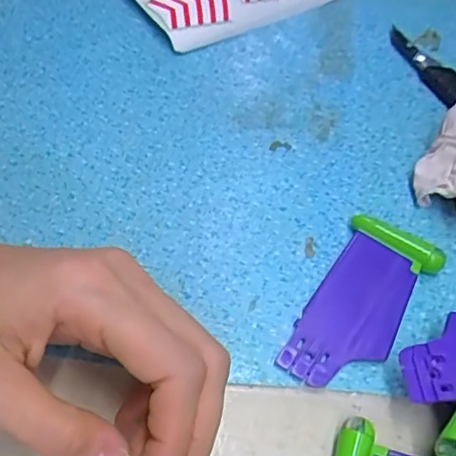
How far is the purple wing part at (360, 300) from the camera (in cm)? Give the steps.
Edges: (398, 228), (312, 387)
Physical size ≈ 8.0 cm
Apparent size = √((398 - 312)² + (387 - 228)²) = 181 px
Focal length ≈ 550 px
Depth = focal length × physical size / apparent size = 550 × 8.0 / 181 = 24.3 cm
